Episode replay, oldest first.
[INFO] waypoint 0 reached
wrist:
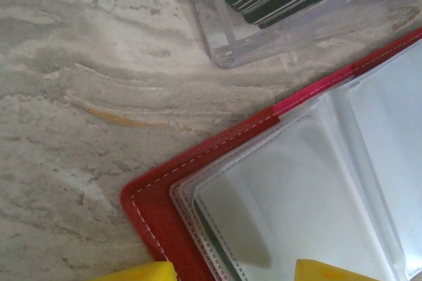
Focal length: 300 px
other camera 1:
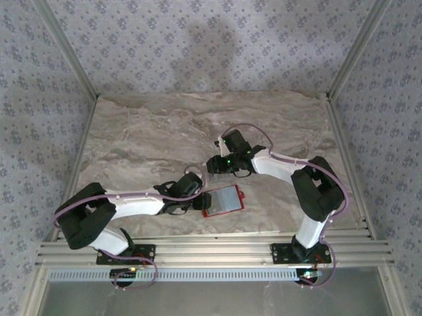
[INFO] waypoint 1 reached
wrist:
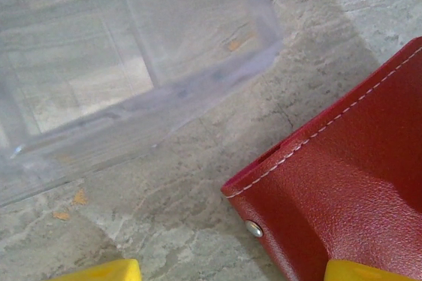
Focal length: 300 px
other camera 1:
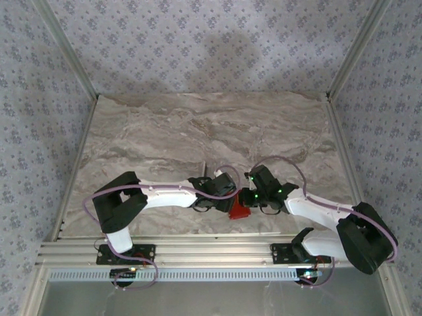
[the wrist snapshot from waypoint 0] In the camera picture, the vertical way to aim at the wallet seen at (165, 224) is up.
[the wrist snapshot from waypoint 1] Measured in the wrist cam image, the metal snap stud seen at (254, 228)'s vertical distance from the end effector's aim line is 1.5 centimeters up.
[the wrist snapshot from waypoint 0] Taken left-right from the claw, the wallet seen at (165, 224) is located 2.1 centimeters left.
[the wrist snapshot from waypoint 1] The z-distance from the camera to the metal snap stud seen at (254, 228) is 9.1 centimeters.
